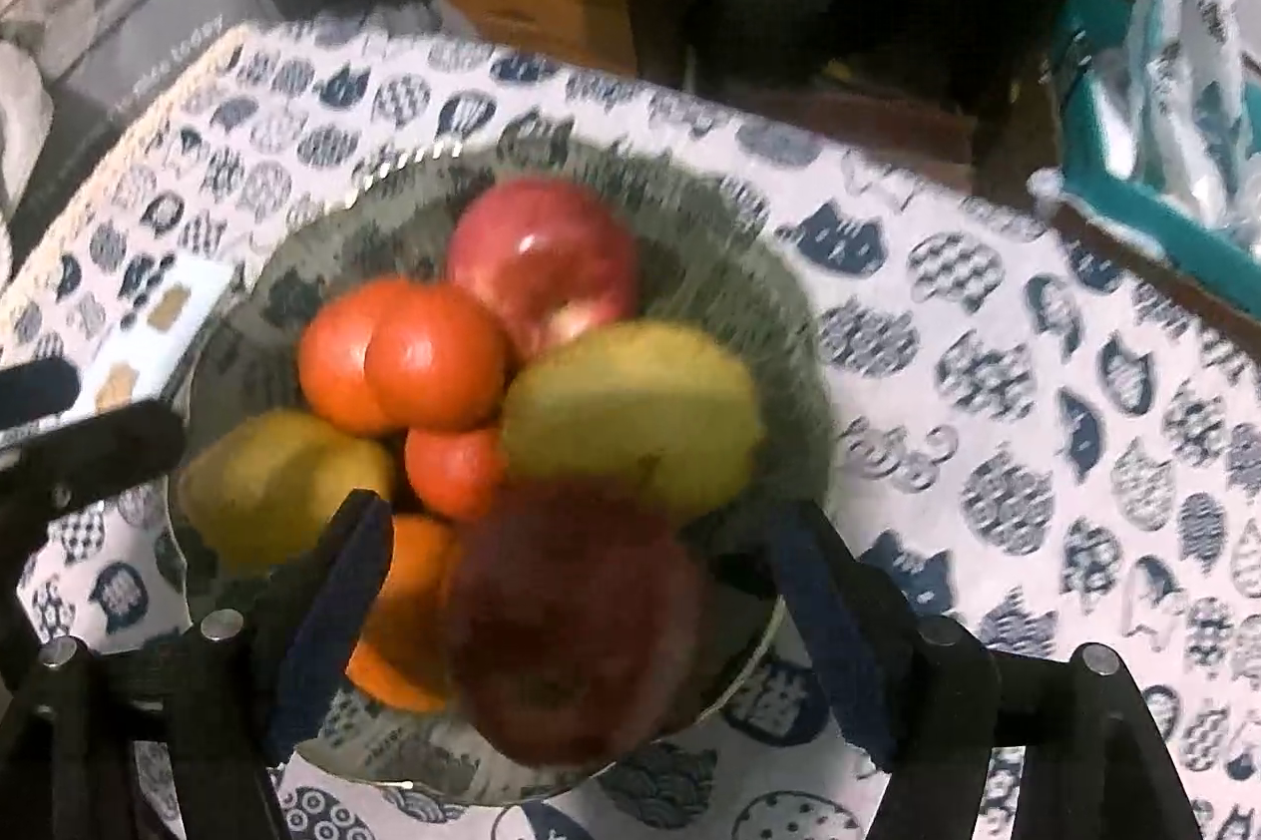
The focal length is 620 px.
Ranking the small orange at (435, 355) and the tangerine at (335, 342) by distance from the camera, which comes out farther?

tangerine

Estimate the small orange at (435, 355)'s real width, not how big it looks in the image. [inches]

1.7

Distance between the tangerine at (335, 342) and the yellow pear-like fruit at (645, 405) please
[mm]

115

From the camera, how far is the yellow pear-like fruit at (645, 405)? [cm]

16.5

